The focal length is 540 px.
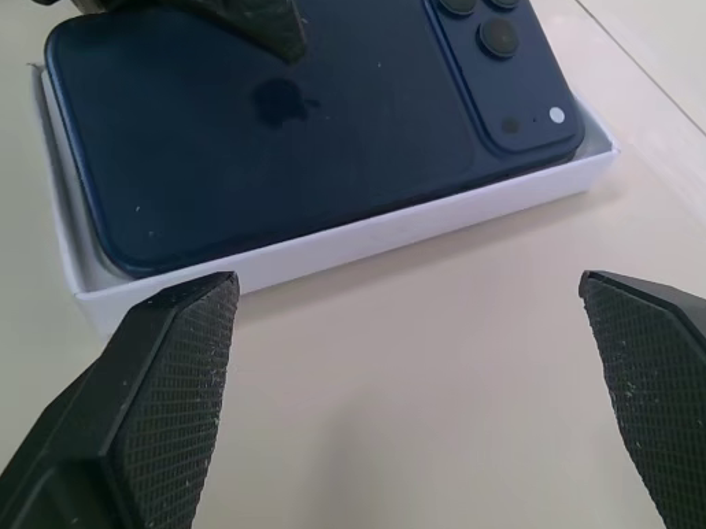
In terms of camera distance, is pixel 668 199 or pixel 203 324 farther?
pixel 668 199

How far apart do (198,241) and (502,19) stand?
129mm

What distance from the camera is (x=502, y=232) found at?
0.19 metres

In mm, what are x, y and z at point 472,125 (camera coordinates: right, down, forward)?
(38, -44, 171)

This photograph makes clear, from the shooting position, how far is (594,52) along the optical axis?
0.25 metres

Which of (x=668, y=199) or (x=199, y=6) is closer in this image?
(x=199, y=6)

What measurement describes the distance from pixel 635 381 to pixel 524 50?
0.14m

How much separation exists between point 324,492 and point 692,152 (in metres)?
0.20

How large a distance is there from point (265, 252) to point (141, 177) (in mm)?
36

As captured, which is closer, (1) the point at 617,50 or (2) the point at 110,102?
(2) the point at 110,102

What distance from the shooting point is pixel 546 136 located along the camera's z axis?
0.583 feet

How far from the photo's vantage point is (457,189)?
0.16 metres

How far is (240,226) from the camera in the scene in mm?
140

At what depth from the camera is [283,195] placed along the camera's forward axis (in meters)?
0.14

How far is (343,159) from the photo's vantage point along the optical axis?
15.3 centimetres

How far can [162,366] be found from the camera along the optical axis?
0.07m

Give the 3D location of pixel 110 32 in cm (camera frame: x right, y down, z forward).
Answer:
(-6.4, -6.2, 14.2)

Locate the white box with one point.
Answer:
[343,247]
